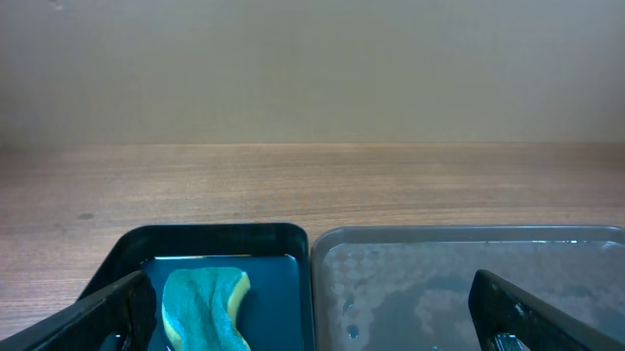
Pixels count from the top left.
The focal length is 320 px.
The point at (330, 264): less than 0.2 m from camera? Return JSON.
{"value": false}
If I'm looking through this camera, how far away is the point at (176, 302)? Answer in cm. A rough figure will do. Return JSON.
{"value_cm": 25}
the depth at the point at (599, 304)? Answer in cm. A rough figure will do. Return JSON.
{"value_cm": 30}
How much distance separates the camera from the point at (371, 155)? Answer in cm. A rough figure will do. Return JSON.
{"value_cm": 58}
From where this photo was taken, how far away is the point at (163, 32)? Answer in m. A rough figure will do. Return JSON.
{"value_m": 0.50}
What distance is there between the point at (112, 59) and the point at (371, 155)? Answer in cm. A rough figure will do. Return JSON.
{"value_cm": 47}
